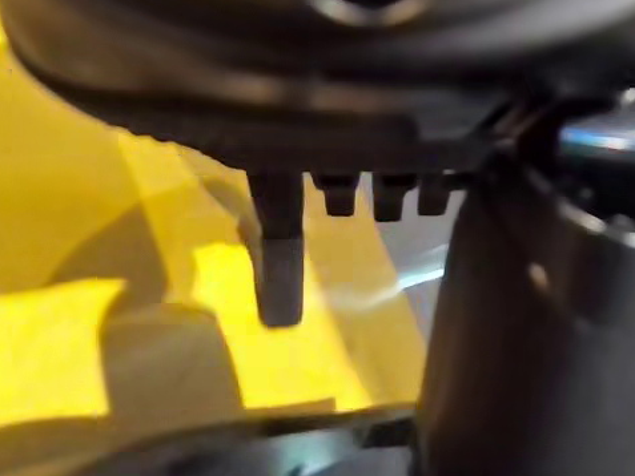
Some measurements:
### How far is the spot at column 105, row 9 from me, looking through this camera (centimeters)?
About 4.9 centimeters.

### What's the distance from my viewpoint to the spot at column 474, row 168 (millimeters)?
About 62 millimeters.

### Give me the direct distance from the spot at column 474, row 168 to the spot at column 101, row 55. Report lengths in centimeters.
About 5.4 centimeters.

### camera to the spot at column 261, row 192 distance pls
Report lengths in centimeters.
About 10.6 centimeters.

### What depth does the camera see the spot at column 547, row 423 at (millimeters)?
About 47 millimeters.

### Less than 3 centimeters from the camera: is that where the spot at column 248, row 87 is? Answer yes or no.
No.

